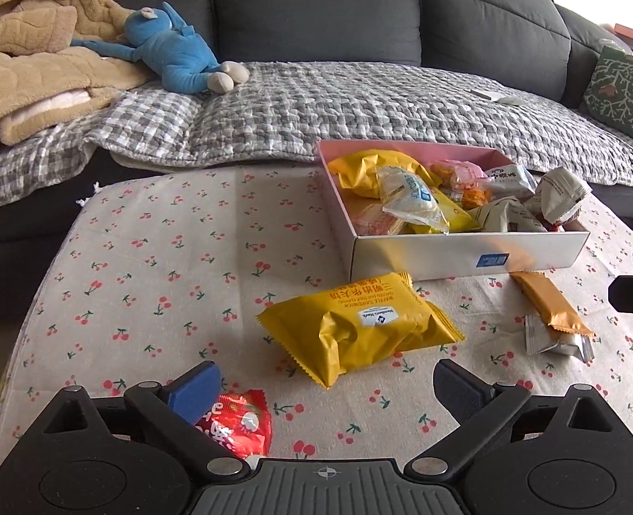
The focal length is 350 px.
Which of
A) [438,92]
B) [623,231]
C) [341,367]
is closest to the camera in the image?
[341,367]

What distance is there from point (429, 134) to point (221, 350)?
395 millimetres

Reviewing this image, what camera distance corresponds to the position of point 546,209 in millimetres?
263

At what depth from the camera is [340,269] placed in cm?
29.1

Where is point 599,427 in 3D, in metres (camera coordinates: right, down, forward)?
(0.073, 0.042, 0.059)

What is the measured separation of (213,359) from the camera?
8.54 inches

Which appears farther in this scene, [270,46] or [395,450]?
[270,46]

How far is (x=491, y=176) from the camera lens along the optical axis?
37.0cm

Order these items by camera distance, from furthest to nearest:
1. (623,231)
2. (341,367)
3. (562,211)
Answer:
1. (623,231)
2. (562,211)
3. (341,367)

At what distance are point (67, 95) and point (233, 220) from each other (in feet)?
1.504

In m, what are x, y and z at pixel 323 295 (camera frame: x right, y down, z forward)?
(0.004, 0.023, 0.210)

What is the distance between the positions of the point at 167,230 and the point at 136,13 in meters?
0.617

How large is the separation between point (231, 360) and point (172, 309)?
69 millimetres

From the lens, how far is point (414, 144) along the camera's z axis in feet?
1.333

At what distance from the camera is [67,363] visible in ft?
0.651

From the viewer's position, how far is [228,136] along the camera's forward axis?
0.426m

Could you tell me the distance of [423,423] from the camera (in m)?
0.187

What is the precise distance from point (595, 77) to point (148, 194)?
1395mm

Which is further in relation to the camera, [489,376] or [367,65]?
[367,65]

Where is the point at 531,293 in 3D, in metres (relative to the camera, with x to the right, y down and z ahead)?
(0.177, 0.027, 0.248)

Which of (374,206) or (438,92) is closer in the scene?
(374,206)

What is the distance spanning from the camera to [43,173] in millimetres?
385

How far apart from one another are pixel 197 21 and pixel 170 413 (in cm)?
95.2
